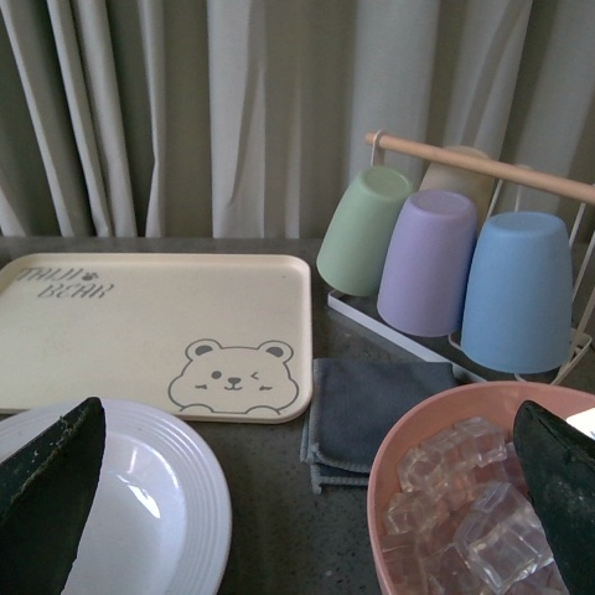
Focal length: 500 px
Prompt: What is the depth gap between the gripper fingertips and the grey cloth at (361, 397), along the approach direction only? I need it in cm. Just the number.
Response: 23.7

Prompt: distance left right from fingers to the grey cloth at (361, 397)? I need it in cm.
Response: 6.7 right

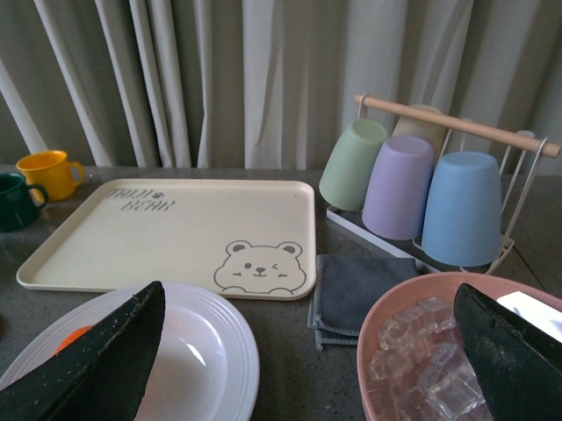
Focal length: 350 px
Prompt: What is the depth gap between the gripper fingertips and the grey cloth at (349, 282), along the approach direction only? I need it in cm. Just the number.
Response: 23.5

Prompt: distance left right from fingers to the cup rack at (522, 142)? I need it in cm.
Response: 23.7 right

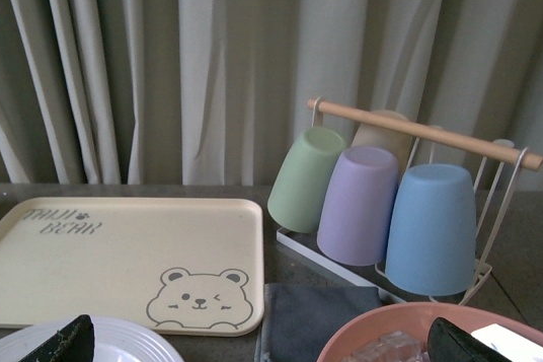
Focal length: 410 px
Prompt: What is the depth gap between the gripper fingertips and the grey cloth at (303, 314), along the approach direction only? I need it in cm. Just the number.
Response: 23.8

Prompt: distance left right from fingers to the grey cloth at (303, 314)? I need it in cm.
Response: 6.7 right

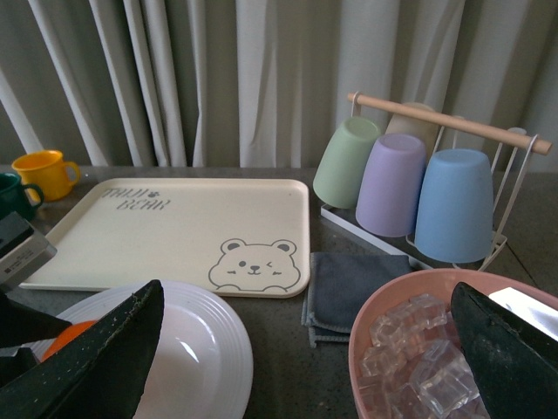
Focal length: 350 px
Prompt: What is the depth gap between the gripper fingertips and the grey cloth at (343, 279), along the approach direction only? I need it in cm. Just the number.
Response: 23.7

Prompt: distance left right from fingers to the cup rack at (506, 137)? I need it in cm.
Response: 22.9 right

